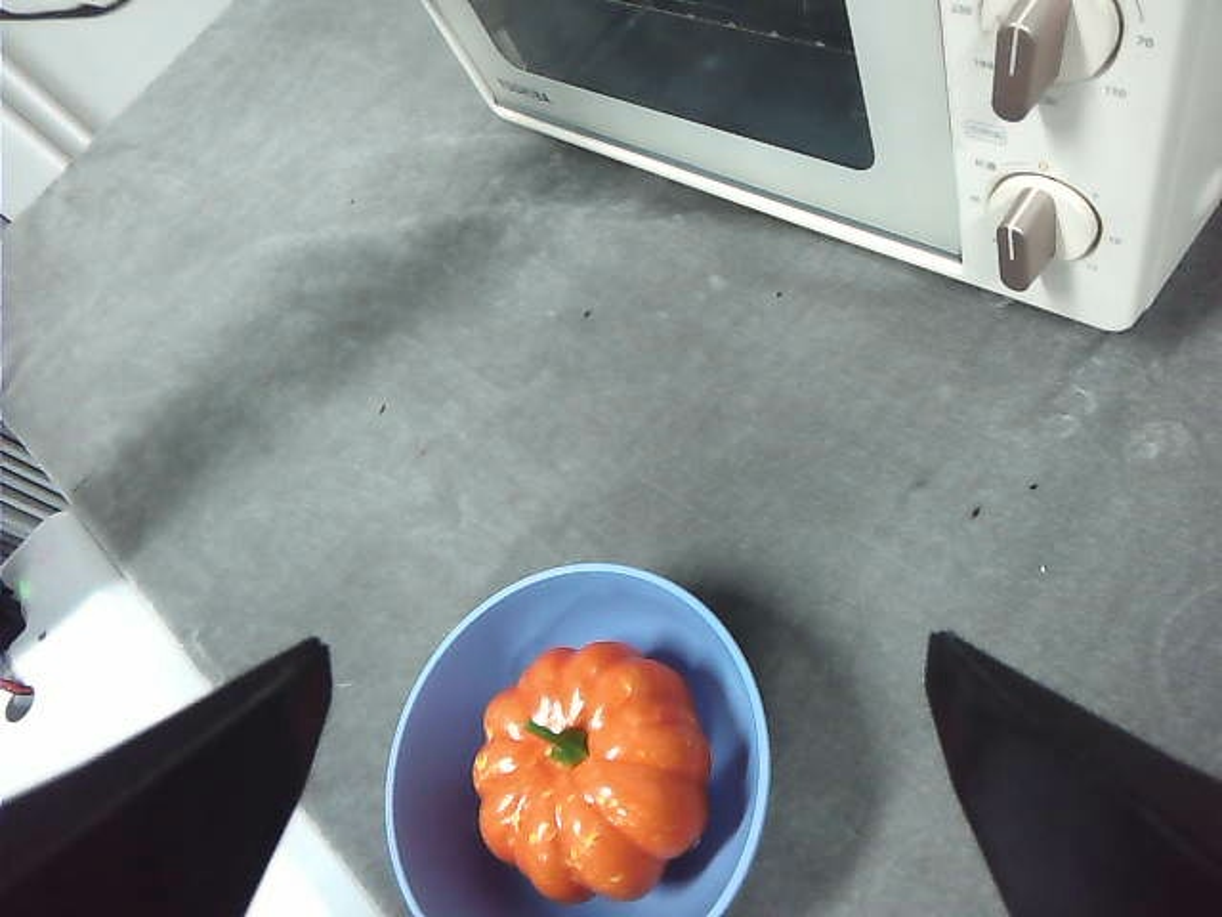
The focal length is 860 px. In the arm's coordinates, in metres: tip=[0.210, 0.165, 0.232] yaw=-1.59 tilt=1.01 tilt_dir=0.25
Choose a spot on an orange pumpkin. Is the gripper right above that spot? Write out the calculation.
Orange pumpkin: at (594, 791)
Where the gripper would land: (872, 869)
Gap right in the image ≈ -0.072 m
Gap up in the image ≈ 0.018 m
Image right, in the arm's axes = (cos(yaw), sin(yaw)) = (cos(-1.59), sin(-1.59)) = (-0.019, -1.000)
Image up, in the arm's axes = (-sin(yaw), cos(yaw)) = (1.000, -0.019)
Move = gap right × image right + gap up × image up = -0.072 × (-0.019, -1.000) + 0.018 × (1.000, -0.019) = (0.019, 0.072) m
Goal = tip + move = (0.210, 0.165) + (0.019, 0.072) = (0.229, 0.237) m
Length of the move = √(0.019² + 0.072²) = 0.074 m
Lined up (within 0.02 m)? 0.074 ≥ 0.02, so no
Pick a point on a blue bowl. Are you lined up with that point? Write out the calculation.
Blue bowl: at (430, 767)
Where the gripper would land: (872, 869)
Gap right in the image ≈ -0.143 m
Gap up in the image ≈ 0.033 m
Image right, in the arm's axes = (cos(yaw), sin(yaw)) = (cos(-1.59), sin(-1.59)) = (-0.019, -1.000)
Image up, in the arm's axes = (-sin(yaw), cos(yaw)) = (1.000, -0.019)
Move = gap right × image right + gap up × image up = -0.143 × (-0.019, -1.000) + 0.033 × (1.000, -0.019) = (0.036, 0.142) m
Goal = tip + move = (0.210, 0.165) + (0.036, 0.142) = (0.246, 0.307) m
Length of the move = √(0.036² + 0.142²) = 0.146 m
Lined up (within 0.02 m)? 0.146 ≥ 0.02, so no
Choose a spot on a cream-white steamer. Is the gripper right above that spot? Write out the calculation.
Cream-white steamer: at (898, 115)
Where the gripper would land: (872, 869)
Gap right in the image ≈ 0.059 m
Gap up in the image ≈ 0.211 m
Image right, in the arm's axes = (cos(yaw), sin(yaw)) = (cos(-1.59), sin(-1.59)) = (-0.019, -1.000)
Image up, in the arm's axes = (-sin(yaw), cos(yaw)) = (1.000, -0.019)
Move = gap right × image right + gap up × image up = 0.059 × (-0.019, -1.000) + 0.211 × (1.000, -0.019) = (0.210, -0.063) m
Goal = tip + move = (0.210, 0.165) + (0.210, -0.063) = (0.420, 0.102) m
Length of the move = √(0.210² + (-0.063)²) = 0.219 m
Lined up (within 0.02 m)? 0.219 ≥ 0.02, so no
